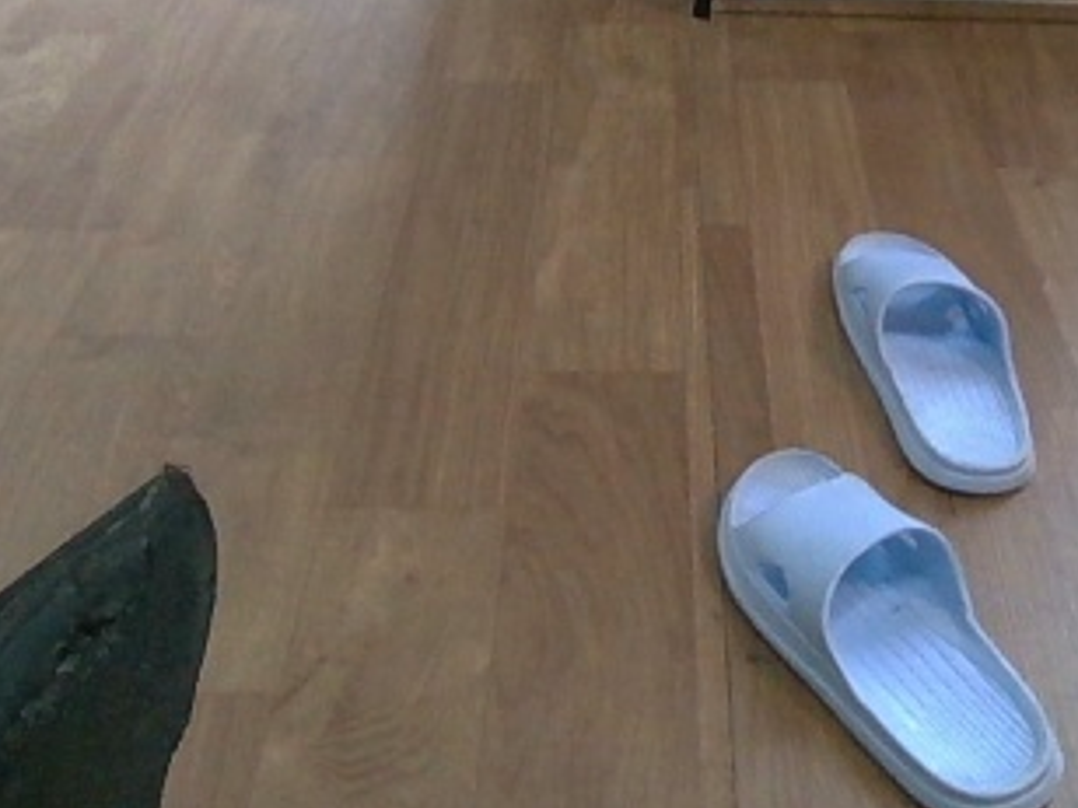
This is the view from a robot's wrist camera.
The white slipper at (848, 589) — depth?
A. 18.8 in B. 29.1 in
B
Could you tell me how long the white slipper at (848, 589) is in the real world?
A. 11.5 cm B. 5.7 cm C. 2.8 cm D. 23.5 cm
D
